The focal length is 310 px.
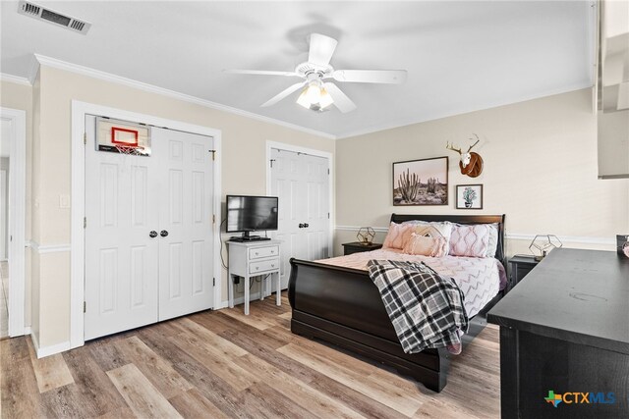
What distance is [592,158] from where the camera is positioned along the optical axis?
127 inches

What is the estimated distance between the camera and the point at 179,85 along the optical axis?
3.30m

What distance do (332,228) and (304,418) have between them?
3826 mm

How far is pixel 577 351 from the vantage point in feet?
2.62

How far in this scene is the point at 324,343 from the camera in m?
2.89

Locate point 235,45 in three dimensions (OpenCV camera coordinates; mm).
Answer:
(-631, -1309, 2486)

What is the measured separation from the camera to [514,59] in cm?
274

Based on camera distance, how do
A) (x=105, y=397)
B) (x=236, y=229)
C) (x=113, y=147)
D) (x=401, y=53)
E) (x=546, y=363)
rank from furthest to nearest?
(x=236, y=229) → (x=113, y=147) → (x=401, y=53) → (x=105, y=397) → (x=546, y=363)

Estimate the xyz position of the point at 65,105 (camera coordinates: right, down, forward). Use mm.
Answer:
(-2242, -938, 2807)

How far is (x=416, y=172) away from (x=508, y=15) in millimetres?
2526

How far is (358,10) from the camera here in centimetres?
203

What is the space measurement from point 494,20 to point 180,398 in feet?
11.0

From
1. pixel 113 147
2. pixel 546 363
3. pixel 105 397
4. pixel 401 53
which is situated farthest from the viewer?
pixel 113 147

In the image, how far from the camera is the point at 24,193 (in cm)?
305

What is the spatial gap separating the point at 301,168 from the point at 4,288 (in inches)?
186

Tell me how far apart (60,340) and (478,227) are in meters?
4.36

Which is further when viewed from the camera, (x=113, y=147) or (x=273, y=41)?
(x=113, y=147)

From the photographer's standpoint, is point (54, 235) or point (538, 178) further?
point (538, 178)

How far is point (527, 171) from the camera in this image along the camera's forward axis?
11.9ft

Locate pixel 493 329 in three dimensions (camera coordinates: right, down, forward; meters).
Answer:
(1.88, 1.26, 3.27)

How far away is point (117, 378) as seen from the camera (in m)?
2.32

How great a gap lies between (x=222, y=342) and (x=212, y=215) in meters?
1.54
